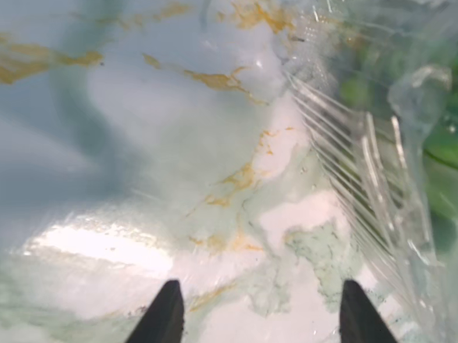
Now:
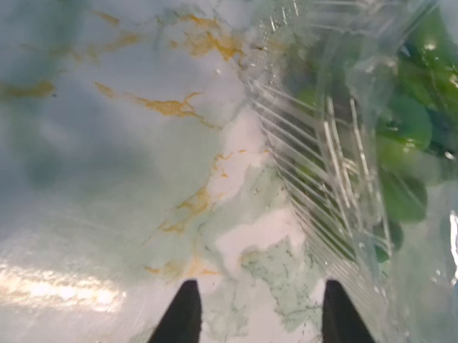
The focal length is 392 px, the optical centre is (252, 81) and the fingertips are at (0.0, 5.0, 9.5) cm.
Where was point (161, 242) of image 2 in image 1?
[205, 215]
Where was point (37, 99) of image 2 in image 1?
[86, 68]
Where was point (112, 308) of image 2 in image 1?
[156, 275]
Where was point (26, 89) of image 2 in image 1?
[75, 57]
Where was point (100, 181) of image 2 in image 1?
[146, 152]
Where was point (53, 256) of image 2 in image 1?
[102, 221]
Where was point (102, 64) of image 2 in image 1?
[149, 34]
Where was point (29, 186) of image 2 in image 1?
[78, 154]
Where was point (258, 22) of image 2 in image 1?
out of view
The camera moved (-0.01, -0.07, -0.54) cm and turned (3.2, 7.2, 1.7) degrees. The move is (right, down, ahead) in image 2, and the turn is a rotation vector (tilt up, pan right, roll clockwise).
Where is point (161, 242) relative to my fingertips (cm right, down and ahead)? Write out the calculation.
In image 1: (205, 215)
Lens distortion: small
Corrected for the turn = (205, 215) rotated by (-3.2, -7.2, -1.7) degrees = (157, 246)
Disparity in x = 157 - 161 = -4 px, too small to triangulate
Depth: about 12.9 cm
Right of the camera: about -3.0 cm
Down from the camera: about 5.0 cm
Offset = (right, down, depth) - fingertips = (-3.0, 5.0, 12.9) - (0.0, 5.0, 9.5) = (-3.0, 0.0, 3.4) cm
Between the fingers? no
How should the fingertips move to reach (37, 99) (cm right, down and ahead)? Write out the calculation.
In image 1: (86, 68)
Lens distortion: small
Corrected for the turn = (86, 68) rotated by (-3.2, -7.2, -1.7) degrees = (24, 96)
Disparity in x = 24 - 37 = -13 px
Pixels from centre = 24 - 252 = -228 px
Depth = (focal length * move right - pixels from centre * move ahead) / disparity = (392 * (-0.01) - (-228) * (-0.54)) / (-13) = (-3.92 - 123.12) / (-13) = -127.04 / (-13) = 9.8 cm
Right of the camera = (x - centre x) * depth / focal length = (37 - 252) * 9.8 / 392 = -5.4 cm
Down from the camera = (y - centre y) * depth / focal length = (99 - 81) * 9.8 / 392 = 0.5 cm
Offset = (right, down, depth) - fingertips = (-5.4, 0.5, 9.8) - (0.0, 5.0, 9.5) = (-5.4, -4.5, 0.3) cm
Between the fingers? no
